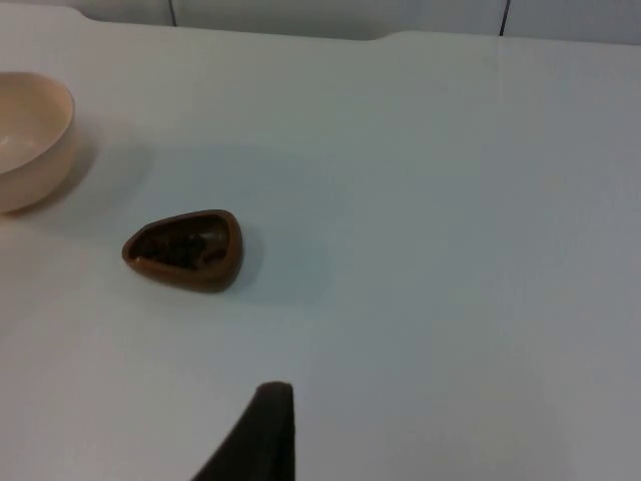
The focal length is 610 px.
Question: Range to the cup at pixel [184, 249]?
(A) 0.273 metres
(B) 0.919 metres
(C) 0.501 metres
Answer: C

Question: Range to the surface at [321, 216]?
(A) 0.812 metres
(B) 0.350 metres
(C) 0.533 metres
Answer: C

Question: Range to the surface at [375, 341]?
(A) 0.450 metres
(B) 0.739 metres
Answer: A

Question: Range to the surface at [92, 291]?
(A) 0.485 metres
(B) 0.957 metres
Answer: A

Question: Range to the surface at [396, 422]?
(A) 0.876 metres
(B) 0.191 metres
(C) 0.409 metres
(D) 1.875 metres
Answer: C

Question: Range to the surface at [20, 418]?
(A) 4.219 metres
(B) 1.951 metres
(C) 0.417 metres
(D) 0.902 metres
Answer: C

